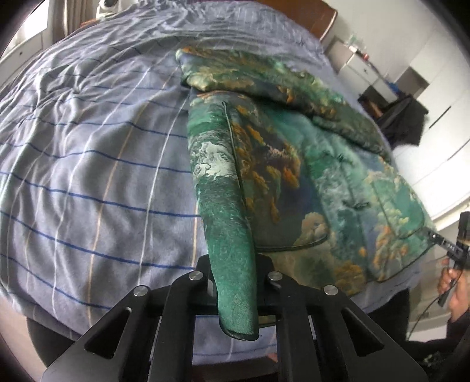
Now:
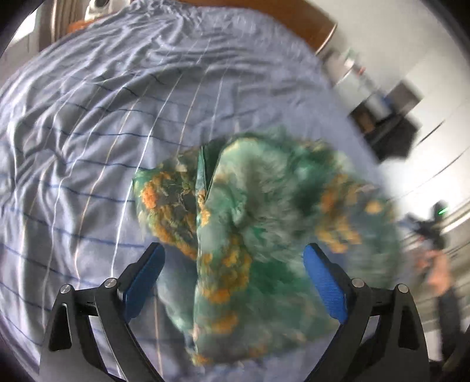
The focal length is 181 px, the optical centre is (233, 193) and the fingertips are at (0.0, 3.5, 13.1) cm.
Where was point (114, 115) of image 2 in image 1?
[122, 62]
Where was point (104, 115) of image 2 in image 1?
[115, 63]
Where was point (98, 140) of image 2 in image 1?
[108, 76]
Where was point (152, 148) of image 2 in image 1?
[148, 78]
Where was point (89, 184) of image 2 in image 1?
[95, 97]
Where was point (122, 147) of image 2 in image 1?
[125, 78]
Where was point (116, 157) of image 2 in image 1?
[120, 83]
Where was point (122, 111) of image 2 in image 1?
[129, 60]
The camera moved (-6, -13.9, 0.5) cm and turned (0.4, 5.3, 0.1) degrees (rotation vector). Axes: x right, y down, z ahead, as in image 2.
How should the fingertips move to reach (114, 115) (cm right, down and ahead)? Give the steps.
Same point in image 1: (122, 62)
Lens distortion: too large to triangulate
Depth ≈ 21.4 cm
Right of the camera ≈ -18.3 cm
Down from the camera ≈ -12.1 cm
From the fingertips = (right, down, depth) − fingertips = (-18.3, -12.1, 21.4) − (0.0, 3.5, 13.1) = (-18.3, -15.6, 8.3) cm
Between the fingers? no
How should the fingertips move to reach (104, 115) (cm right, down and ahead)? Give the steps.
Same point in image 1: (115, 63)
Lens distortion: too large to triangulate
Depth ≈ 20.6 cm
Right of the camera ≈ -19.7 cm
Down from the camera ≈ -11.9 cm
From the fingertips = (right, down, depth) − fingertips = (-19.7, -11.9, 20.6) − (0.0, 3.5, 13.1) = (-19.7, -15.4, 7.5) cm
Between the fingers? no
